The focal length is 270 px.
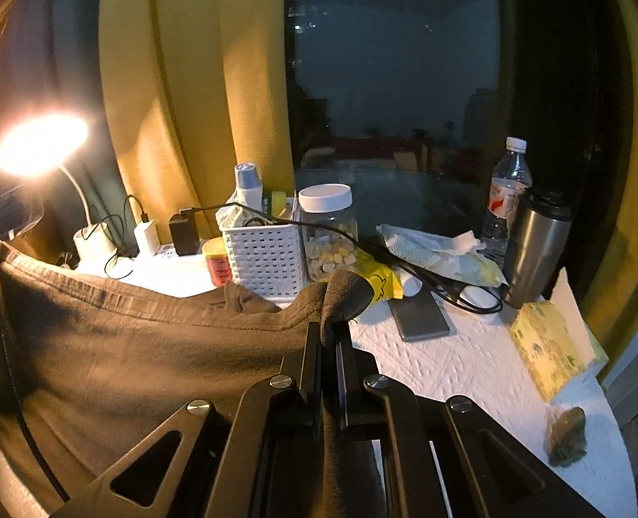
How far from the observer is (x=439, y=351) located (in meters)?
0.277

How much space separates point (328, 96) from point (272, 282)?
0.342 metres

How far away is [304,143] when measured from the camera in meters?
0.472

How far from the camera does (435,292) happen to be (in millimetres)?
357

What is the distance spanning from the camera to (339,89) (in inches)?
16.45

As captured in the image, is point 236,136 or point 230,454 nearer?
point 230,454

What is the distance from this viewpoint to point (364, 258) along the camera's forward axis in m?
0.380

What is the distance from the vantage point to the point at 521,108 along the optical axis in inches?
16.70

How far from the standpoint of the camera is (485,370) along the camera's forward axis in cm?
24.2

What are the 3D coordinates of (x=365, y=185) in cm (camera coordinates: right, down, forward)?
(9.4, -14.9, 52.4)

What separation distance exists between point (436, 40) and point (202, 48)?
0.430 metres

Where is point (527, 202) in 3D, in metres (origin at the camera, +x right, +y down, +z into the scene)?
(0.268, -0.073, 0.264)

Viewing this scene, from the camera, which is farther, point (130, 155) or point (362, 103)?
point (362, 103)

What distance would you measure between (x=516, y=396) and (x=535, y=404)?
0.094ft

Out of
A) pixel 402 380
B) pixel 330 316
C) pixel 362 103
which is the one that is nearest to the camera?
pixel 330 316

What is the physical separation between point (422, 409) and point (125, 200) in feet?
1.800

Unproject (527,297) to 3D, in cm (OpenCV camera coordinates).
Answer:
(29.7, 5.6, 29.5)

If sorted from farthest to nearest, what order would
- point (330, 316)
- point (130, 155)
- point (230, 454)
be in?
1. point (130, 155)
2. point (330, 316)
3. point (230, 454)

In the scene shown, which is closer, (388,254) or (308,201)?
(308,201)

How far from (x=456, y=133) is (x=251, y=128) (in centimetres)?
41.9

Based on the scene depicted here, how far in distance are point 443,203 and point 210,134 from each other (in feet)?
1.619

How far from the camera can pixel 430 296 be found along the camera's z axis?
34.8cm

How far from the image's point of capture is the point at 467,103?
43.1 centimetres
